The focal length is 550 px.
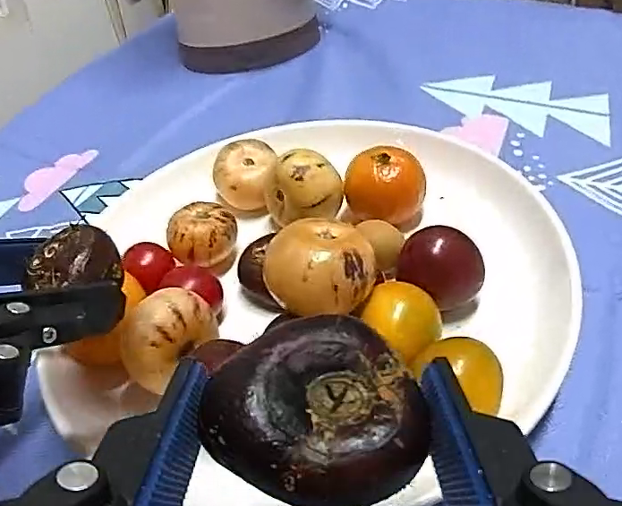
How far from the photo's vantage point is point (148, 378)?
218 mm

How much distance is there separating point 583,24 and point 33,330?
0.617 meters

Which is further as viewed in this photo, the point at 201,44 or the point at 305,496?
the point at 201,44

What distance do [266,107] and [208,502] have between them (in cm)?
34.5

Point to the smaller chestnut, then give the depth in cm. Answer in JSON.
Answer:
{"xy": [75, 259], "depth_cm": 18.3}

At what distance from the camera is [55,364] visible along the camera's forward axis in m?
0.231

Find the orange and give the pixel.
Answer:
(102, 341)

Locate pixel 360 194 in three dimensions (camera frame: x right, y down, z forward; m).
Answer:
(0.026, -0.031, 0.289)

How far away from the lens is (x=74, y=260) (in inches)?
7.20

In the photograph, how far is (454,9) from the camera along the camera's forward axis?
58.8 centimetres

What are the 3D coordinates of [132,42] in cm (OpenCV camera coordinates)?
(-23.2, -27.1, 65.0)

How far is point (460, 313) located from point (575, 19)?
48.4 centimetres

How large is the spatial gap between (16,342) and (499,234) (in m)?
0.232

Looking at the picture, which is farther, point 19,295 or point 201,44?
point 201,44

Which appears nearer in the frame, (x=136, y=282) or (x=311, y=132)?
(x=136, y=282)

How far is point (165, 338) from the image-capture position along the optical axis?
0.213 meters

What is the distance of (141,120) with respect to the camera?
47.9cm

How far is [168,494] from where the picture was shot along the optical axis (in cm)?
8.5

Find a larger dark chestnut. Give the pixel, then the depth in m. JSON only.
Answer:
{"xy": [317, 413], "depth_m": 0.104}

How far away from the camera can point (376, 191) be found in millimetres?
284
